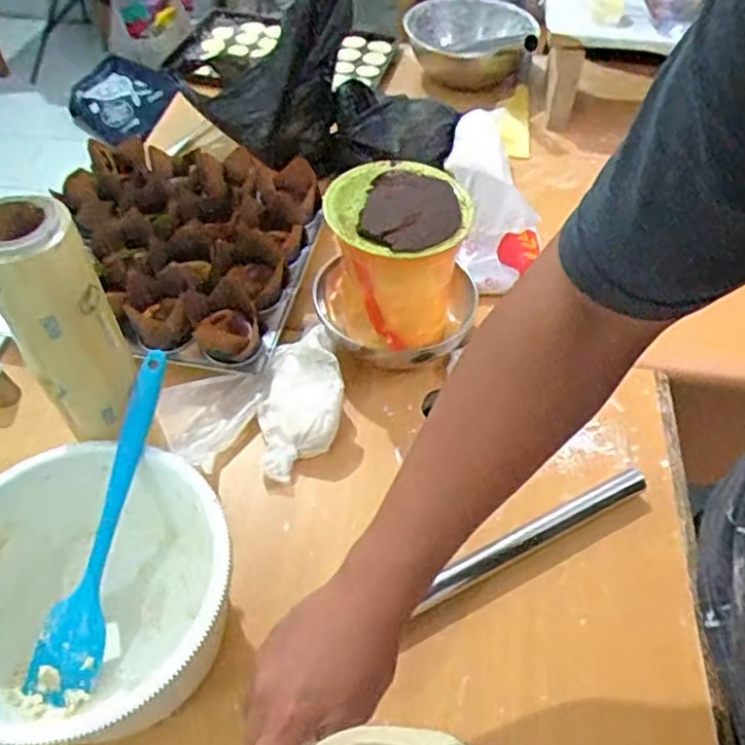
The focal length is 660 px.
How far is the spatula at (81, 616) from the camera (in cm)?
50.5
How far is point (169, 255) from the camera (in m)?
0.73
